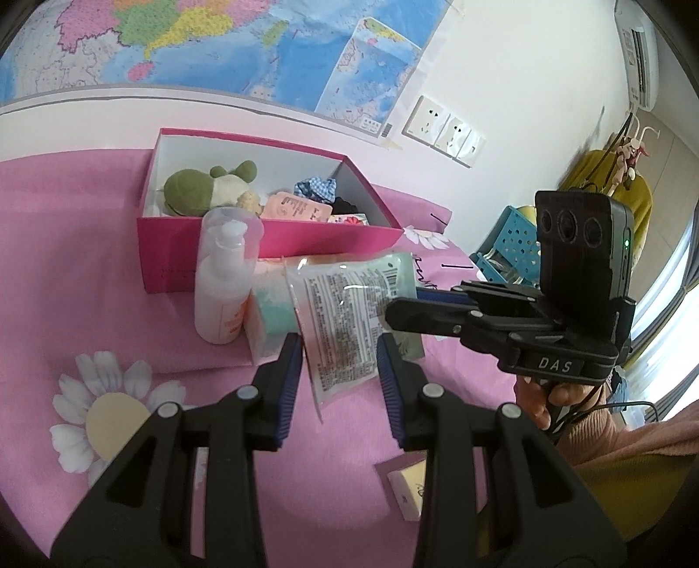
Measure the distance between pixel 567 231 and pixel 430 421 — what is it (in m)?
0.15

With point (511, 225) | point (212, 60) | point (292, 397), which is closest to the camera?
point (292, 397)

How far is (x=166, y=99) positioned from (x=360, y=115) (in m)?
0.30

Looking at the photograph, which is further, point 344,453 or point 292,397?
point 344,453

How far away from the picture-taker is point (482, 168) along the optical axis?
592mm

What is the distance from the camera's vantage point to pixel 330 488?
159mm

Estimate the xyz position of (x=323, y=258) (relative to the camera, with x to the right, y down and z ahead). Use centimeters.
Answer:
(-1.6, -1.7, 27.6)

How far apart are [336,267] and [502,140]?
0.68 meters

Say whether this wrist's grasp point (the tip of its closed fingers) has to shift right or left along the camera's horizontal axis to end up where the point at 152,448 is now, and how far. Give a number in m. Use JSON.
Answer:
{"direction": "left", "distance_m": 0.052}

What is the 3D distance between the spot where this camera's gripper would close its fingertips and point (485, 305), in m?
0.10

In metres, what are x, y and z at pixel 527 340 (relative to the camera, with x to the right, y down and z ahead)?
(0.087, 0.030, 0.099)

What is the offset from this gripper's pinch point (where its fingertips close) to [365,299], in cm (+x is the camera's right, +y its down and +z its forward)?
(1.4, -2.2, 0.8)

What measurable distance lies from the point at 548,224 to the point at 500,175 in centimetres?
64.5

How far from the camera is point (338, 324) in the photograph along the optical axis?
0.428 ft

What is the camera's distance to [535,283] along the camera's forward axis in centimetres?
76.2

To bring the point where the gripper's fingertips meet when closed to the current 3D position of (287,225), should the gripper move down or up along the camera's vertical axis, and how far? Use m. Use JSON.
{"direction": "up", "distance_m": 0.077}

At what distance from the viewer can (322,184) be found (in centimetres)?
35.1

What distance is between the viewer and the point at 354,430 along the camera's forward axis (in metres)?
0.21

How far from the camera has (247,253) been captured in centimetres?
17.5

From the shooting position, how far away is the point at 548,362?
0.304 ft

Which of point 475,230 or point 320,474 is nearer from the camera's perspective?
point 320,474

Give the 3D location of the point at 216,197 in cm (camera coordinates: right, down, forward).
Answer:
(-14.1, -8.8, 27.8)

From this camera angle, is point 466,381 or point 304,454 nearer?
point 304,454

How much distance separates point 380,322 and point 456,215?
66.4 centimetres

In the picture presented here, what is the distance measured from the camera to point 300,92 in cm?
32.5

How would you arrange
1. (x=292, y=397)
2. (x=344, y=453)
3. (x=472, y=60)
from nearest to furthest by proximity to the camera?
(x=292, y=397) → (x=344, y=453) → (x=472, y=60)

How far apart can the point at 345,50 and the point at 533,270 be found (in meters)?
0.83
